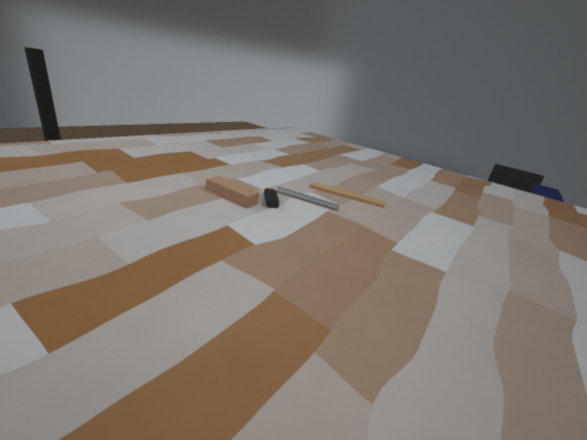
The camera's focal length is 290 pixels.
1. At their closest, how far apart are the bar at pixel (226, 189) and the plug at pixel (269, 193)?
0.3 in
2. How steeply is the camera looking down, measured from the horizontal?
26°
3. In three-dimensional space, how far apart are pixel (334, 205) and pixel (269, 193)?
3.2 in
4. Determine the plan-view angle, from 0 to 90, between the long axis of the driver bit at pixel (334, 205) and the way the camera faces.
70°
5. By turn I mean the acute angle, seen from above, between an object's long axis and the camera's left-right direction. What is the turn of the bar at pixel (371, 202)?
21°
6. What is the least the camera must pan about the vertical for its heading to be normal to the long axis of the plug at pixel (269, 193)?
80°
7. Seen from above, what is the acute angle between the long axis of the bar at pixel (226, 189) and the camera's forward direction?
61°
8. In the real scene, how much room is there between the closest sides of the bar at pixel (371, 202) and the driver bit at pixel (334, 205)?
1.8 in
